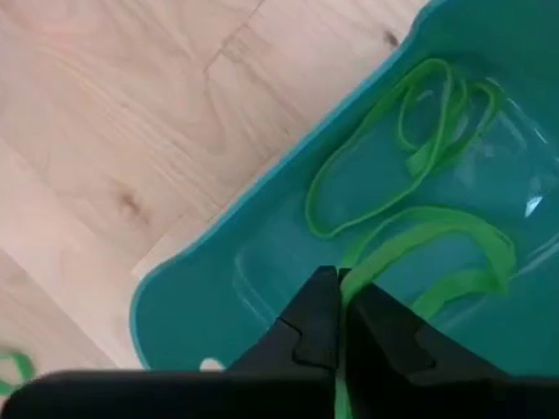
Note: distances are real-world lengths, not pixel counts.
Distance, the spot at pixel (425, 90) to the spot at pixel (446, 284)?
It's about 7.3 cm.
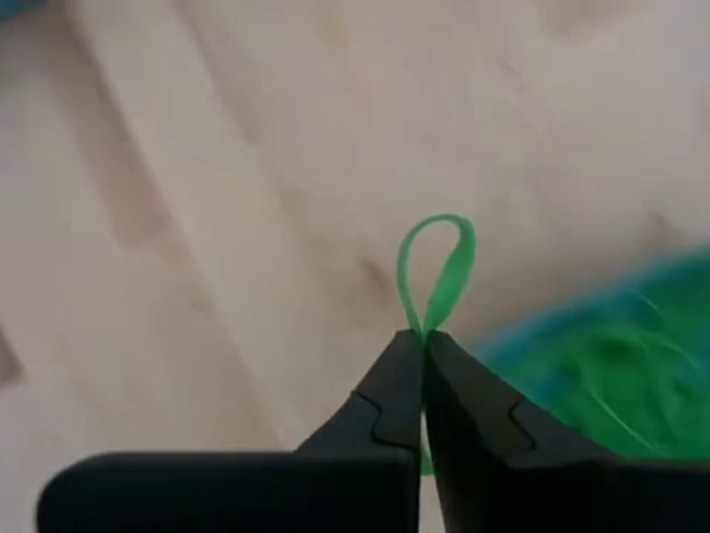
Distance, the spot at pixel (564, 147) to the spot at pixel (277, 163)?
It's about 12.8 cm.
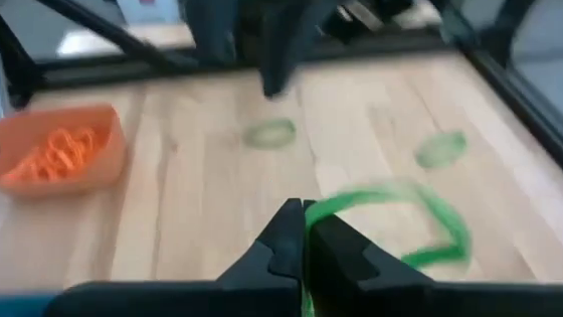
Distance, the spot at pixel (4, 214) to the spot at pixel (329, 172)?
It's about 39.0 cm.
